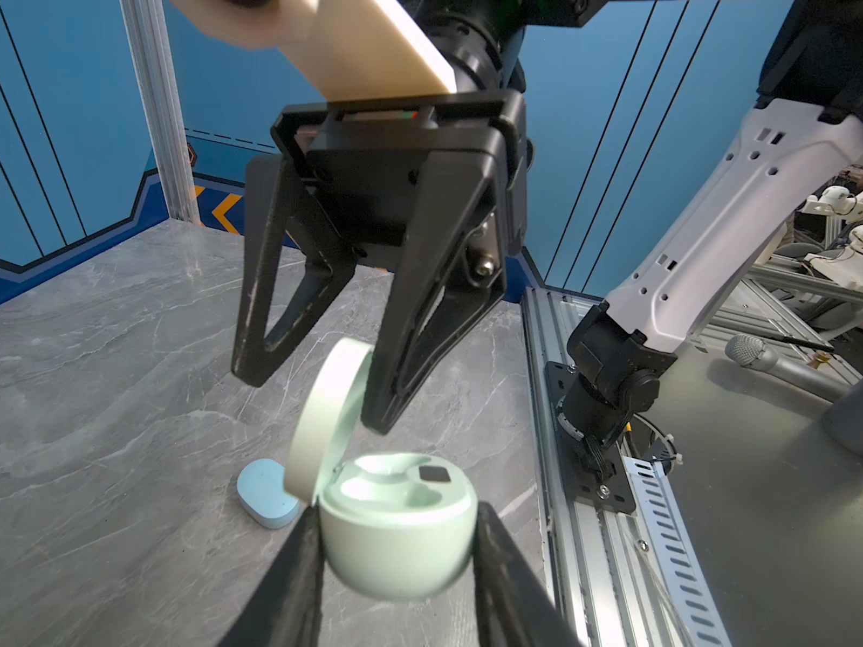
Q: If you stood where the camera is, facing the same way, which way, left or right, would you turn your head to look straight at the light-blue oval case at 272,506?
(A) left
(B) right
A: A
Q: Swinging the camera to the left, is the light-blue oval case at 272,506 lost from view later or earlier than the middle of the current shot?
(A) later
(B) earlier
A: A
